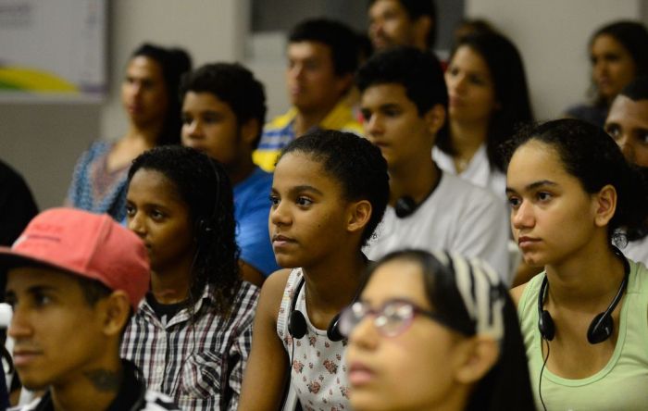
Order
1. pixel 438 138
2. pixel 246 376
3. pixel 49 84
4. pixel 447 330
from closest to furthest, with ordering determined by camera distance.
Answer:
1. pixel 447 330
2. pixel 246 376
3. pixel 438 138
4. pixel 49 84

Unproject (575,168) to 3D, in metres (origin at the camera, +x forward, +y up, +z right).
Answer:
(5.13, 0.09, 0.62)

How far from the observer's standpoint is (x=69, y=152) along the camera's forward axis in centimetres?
1278

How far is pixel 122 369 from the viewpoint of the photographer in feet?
14.7

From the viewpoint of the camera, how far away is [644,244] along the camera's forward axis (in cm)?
644

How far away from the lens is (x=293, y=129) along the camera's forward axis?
944 cm

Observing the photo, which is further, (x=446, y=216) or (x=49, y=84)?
(x=49, y=84)

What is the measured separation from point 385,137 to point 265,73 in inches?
156

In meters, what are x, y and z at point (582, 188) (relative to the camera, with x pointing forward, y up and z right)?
(5.13, 0.04, 0.64)

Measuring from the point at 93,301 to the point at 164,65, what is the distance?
5469mm

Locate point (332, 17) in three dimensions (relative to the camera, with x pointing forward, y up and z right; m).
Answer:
(11.94, 1.08, 0.05)

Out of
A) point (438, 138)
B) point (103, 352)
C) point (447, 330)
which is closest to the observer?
point (447, 330)

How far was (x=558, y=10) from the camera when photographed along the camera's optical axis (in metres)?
10.00

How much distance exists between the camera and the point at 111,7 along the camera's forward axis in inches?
484

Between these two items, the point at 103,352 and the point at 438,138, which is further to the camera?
the point at 438,138

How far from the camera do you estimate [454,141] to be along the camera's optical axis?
909cm

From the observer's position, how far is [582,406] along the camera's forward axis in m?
4.96

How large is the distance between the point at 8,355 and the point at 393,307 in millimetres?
2172

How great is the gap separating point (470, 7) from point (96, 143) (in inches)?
80.3

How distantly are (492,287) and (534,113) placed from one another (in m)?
6.46

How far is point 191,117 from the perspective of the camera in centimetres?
806

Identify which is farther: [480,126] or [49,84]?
[49,84]

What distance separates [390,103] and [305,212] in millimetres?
2256
